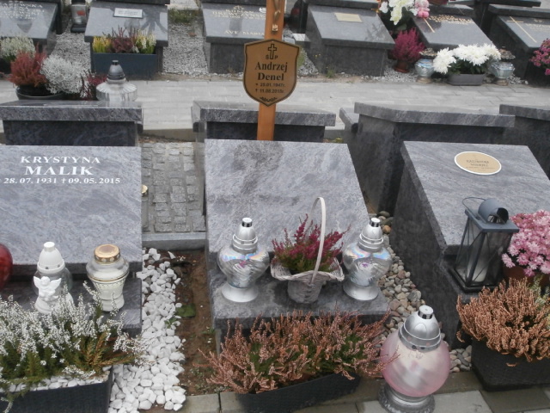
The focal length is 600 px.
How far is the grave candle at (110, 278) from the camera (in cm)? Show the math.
Edge pixels: (96, 247), (122, 306)
Real span: about 21.3 cm
Apparent span = sqrt((122 - 96)^2 + (306 - 247)^2) = 64 px
Distance = focal length * real span / apparent span = 600 * 21.3 / 64 = 199.7 cm
